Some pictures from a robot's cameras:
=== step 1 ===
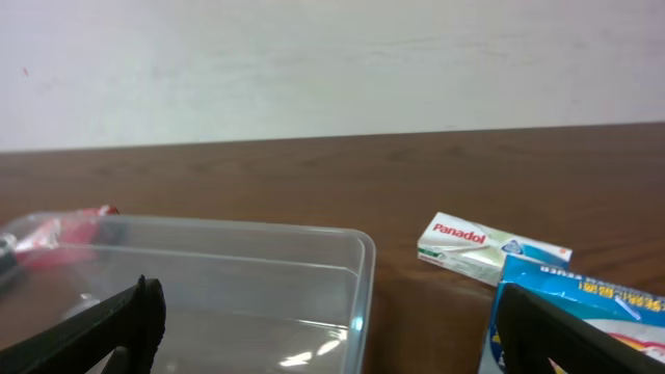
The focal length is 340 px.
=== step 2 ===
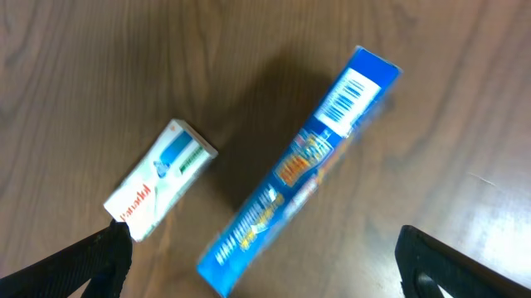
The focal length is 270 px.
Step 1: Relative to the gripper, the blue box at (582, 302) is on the right.
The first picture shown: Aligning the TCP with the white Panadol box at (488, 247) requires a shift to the right.
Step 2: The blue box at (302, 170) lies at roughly 15.3cm from the camera.
